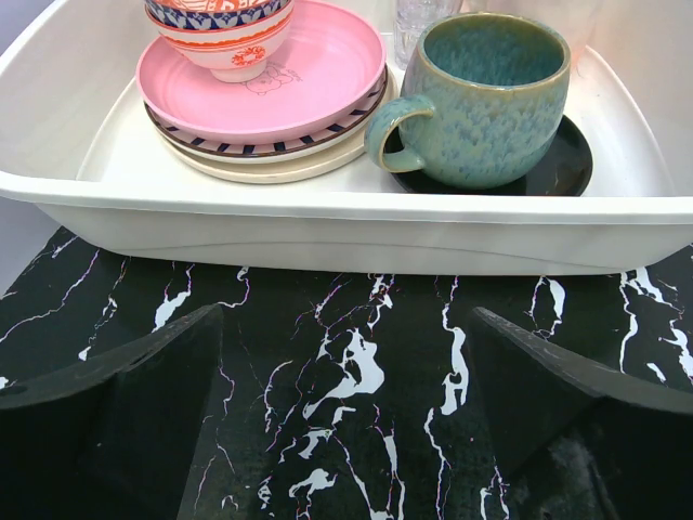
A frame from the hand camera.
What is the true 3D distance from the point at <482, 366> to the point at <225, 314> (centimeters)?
Somewhere around 17.2 cm.
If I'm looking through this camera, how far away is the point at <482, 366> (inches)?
I'd say 5.3 in.
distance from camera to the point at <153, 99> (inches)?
12.4 in.
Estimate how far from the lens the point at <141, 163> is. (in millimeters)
It's about 326 mm away.
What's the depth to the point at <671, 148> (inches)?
Depth: 11.3 in.
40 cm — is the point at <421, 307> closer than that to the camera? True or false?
True
